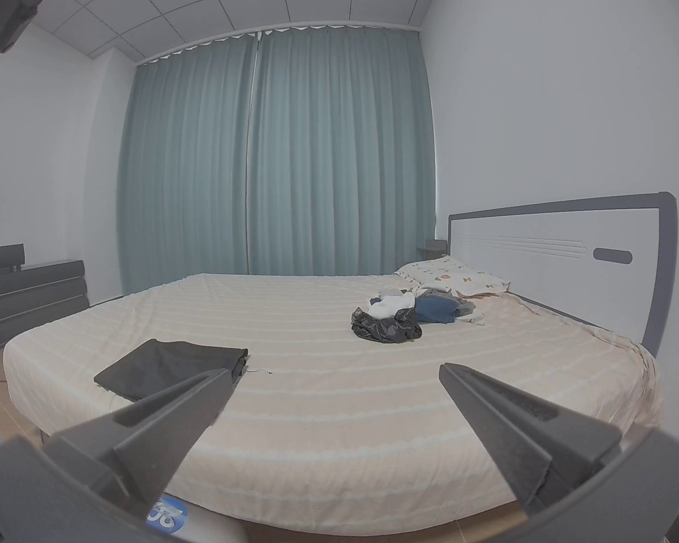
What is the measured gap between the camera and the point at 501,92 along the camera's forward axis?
883 millimetres

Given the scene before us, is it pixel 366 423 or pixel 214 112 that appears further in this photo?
pixel 214 112

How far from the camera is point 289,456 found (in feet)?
0.950

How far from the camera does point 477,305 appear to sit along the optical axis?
3.010 feet

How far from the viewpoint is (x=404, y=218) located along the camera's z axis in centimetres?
197.5

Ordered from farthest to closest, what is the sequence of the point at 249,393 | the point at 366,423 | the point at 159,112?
1. the point at 159,112
2. the point at 249,393
3. the point at 366,423

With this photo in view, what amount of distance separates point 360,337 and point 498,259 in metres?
0.945

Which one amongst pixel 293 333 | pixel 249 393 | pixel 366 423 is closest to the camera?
pixel 366 423

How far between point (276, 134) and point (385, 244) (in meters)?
1.399

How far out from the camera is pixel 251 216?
1.905 meters

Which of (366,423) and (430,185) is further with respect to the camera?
(430,185)

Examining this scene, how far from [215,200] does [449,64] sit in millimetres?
2330

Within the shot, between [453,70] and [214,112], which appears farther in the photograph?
[214,112]

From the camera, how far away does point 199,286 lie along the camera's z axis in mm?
1281

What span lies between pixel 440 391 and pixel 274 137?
2.129 metres

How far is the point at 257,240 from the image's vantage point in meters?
1.945

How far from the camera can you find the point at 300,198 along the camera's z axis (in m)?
1.900

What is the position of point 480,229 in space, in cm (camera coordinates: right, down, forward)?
(87.7, -25.0, 127.2)

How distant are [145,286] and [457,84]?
134.52 inches

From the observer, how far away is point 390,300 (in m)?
0.774

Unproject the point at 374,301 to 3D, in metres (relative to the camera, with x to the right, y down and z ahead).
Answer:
(0.131, 0.111, 0.837)

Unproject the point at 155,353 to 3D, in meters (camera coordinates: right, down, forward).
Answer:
(-0.475, 0.221, 0.472)

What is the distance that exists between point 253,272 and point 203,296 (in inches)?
36.32
